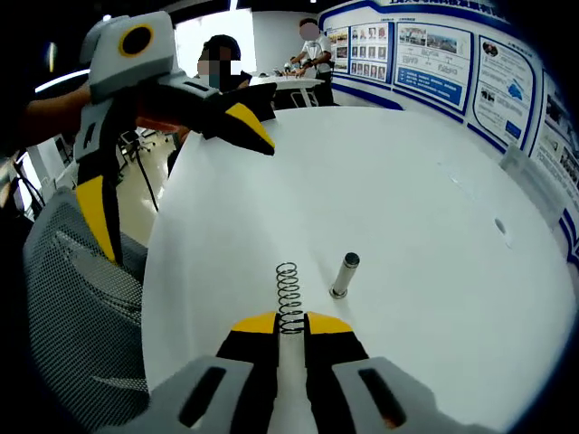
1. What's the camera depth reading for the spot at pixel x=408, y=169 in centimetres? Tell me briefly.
Along the camera's viewing axis, the spot at pixel x=408, y=169 is 32.1 cm out.
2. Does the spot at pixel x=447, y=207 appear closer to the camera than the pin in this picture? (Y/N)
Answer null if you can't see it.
N
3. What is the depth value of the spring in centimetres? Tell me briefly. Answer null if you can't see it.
Relative to the camera, the spring sits at a depth of 17.1 cm.
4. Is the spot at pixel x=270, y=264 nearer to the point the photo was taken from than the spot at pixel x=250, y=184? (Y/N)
Y
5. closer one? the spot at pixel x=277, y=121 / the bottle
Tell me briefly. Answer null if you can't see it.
null
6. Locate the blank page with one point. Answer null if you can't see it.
null
